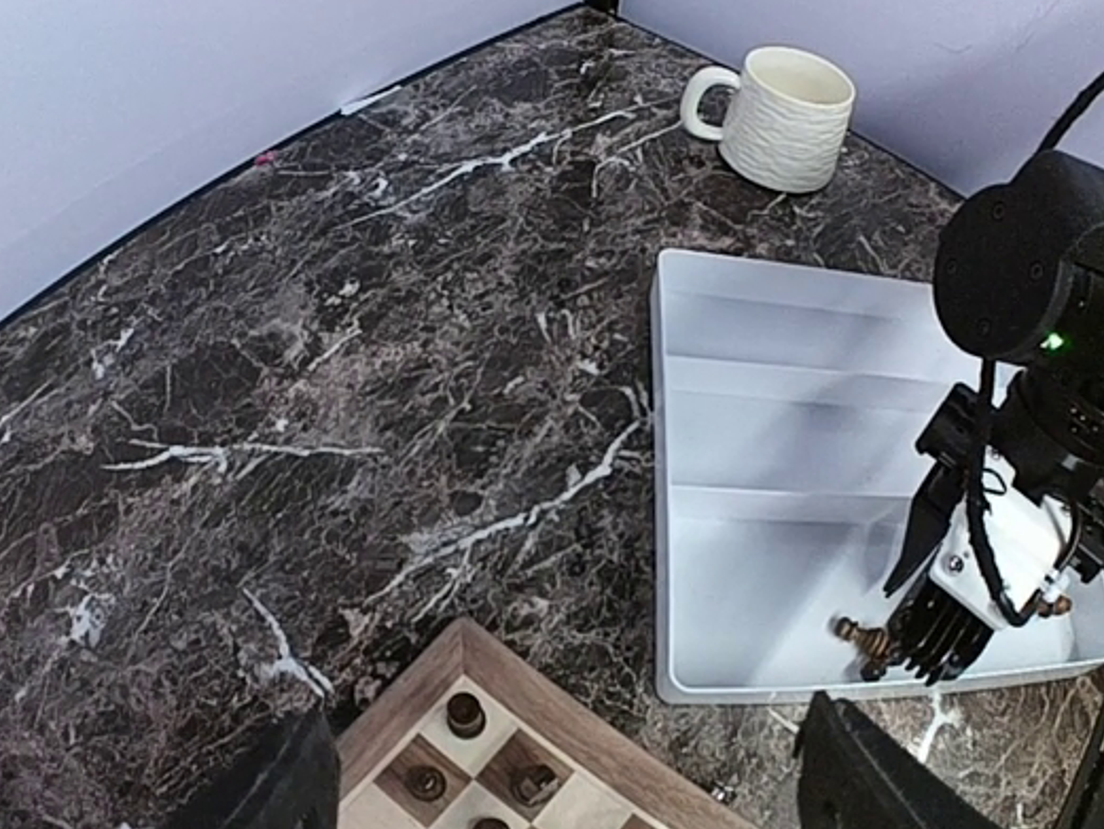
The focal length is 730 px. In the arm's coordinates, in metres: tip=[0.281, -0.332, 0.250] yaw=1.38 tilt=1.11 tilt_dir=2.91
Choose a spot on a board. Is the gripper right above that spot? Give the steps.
Board: at (615, 800)
Spot straight below the gripper: (524, 825)
Error right in the image ≈ 0.038 m
Error up in the image ≈ 0.010 m
Image right, in the arm's axes = (cos(yaw), sin(yaw)) = (cos(1.38), sin(1.38)) = (0.190, 0.982)
Image up, in the arm's axes = (-sin(yaw), cos(yaw)) = (-0.982, 0.190)
Move = error right × image right + error up × image up = 0.038 × (0.190, 0.982) + 0.010 × (-0.982, 0.190) = (-0.003, 0.039) m
Goal = tip + move = (0.281, -0.332) + (-0.003, 0.039) = (0.278, -0.293) m
Length of the move = √((-0.003)² + 0.039²) = 0.039 m
Lined up (within 0.02 m)? 0.039 ≥ 0.02, so no
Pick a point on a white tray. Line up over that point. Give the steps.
White tray: at (804, 380)
Spot straight below the gripper: (524, 825)
Error right in the image ≈ 0.165 m
Error up in the image ≈ 0.242 m
Image right, in the arm's axes = (cos(yaw), sin(yaw)) = (cos(1.38), sin(1.38)) = (0.190, 0.982)
Image up, in the arm's axes = (-sin(yaw), cos(yaw)) = (-0.982, 0.190)
Move = error right × image right + error up × image up = 0.165 × (0.190, 0.982) + 0.242 × (-0.982, 0.190) = (-0.206, 0.208) m
Goal = tip + move = (0.281, -0.332) + (-0.206, 0.208) = (0.075, -0.124) m
Length of the move = √((-0.206)² + 0.208²) = 0.293 m
Lined up before the move (within 0.02 m)? 0.293 ≥ 0.02, so no
